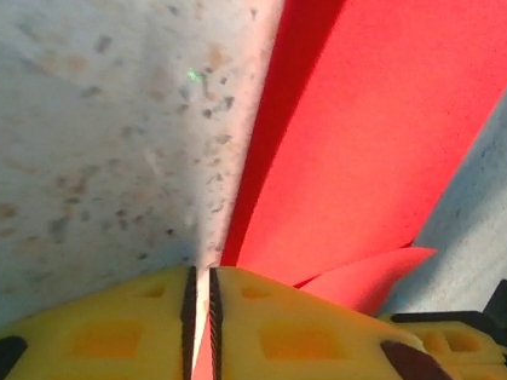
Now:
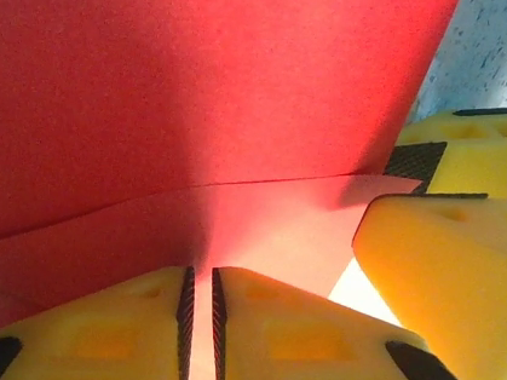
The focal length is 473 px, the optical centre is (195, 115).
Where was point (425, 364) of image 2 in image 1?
on the gripper
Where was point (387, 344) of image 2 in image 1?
on the gripper
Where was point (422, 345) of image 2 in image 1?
on the gripper
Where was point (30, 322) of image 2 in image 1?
on the gripper
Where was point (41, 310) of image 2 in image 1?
on the gripper
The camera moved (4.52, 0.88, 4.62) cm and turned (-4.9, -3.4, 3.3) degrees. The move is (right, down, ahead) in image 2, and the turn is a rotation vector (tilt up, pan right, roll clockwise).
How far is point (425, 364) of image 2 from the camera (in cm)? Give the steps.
Match in image 1: it moves with the camera, so can't triangulate
Depth ≈ 5.7 cm
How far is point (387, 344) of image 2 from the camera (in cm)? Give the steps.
Match in image 1: it moves with the camera, so can't triangulate
Depth ≈ 6.1 cm
